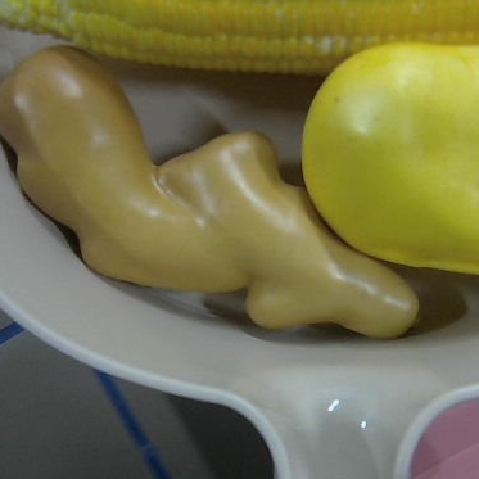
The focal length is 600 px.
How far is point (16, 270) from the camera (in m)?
0.153
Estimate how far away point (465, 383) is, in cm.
14.0
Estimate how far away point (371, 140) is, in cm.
14.2
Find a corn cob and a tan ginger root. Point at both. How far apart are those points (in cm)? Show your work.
Corn cob: at (227, 35), depth: about 15.6 cm
Tan ginger root: at (211, 221), depth: about 16.4 cm
Offset in the image plane: about 4.8 cm
Depth offset = 16.4 - 15.6 = 0.8 cm
Distance = sqrt(offset in the image plane^2 + depth offset^2) = sqrt(4.8^2 + 0.8^2) = 4.9 cm
